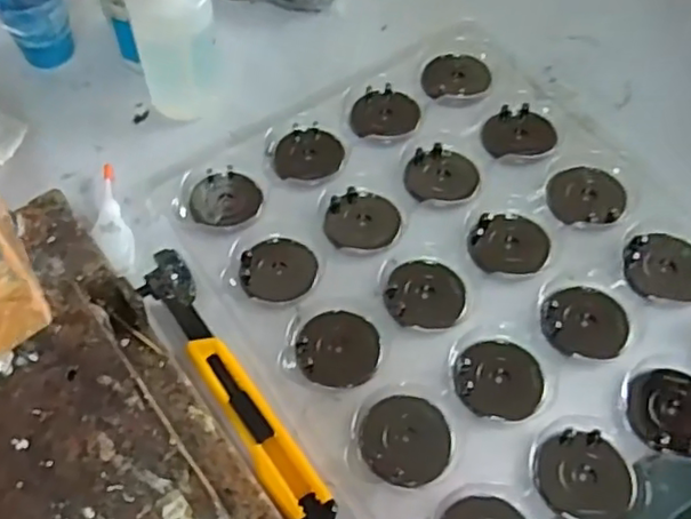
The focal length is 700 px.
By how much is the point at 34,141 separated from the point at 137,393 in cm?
28.8

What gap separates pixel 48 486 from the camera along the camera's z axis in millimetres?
346

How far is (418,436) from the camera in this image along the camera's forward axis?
1.429 ft

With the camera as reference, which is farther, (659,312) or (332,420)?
(659,312)

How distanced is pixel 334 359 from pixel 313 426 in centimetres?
4.6

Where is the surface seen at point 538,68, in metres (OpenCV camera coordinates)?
(0.159, -0.160, 0.617)

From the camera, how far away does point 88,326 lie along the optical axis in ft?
1.281

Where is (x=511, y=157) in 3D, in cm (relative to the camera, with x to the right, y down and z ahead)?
(12.4, -7.8, 55.7)

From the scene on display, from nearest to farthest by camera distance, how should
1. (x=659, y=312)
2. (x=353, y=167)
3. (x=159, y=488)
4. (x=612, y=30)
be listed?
(x=159, y=488)
(x=659, y=312)
(x=353, y=167)
(x=612, y=30)

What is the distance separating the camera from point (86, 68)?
60.7cm

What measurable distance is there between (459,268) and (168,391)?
219 mm

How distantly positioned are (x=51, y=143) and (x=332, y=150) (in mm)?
230

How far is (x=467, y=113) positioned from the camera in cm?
57.6

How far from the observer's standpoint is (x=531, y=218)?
1.719 ft

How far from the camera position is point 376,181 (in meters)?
0.536

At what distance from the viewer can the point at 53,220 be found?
1.554 feet

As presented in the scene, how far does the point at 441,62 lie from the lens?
0.601 meters

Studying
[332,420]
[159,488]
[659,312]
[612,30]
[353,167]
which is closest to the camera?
[159,488]

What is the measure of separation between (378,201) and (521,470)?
21.3 cm

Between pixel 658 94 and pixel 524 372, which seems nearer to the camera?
pixel 524 372

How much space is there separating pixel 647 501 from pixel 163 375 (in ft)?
0.959

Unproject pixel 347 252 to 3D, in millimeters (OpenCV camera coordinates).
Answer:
(0, -5, 510)

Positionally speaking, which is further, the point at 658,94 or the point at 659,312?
the point at 658,94
